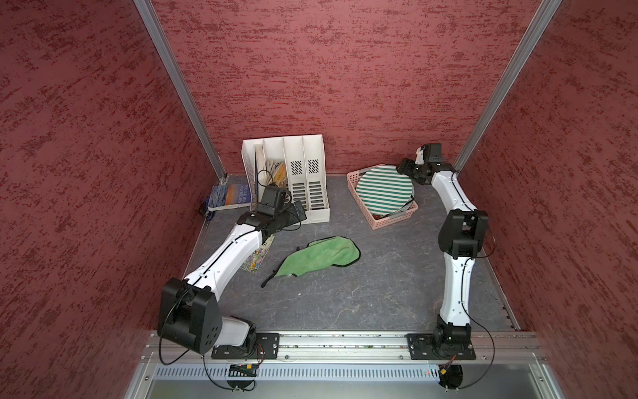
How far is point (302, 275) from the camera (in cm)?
90.0
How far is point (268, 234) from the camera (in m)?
0.605
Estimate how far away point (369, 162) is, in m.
1.206
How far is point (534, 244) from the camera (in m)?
0.779
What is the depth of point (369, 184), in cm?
113.3
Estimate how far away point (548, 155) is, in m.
0.731
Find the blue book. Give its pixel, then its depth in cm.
(218, 193), 113.4 cm
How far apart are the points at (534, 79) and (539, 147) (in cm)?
22.5
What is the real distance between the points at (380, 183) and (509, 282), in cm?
61.5
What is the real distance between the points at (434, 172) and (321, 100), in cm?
50.7
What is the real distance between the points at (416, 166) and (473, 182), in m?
0.376
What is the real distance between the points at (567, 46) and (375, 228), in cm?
81.1
